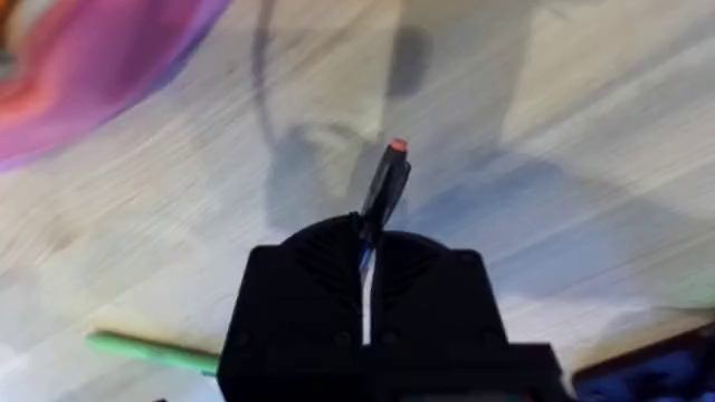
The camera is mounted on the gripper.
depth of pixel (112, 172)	23.8 cm.
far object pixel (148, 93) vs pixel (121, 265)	Pixel (121, 265).
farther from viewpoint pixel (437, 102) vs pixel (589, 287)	Pixel (589, 287).
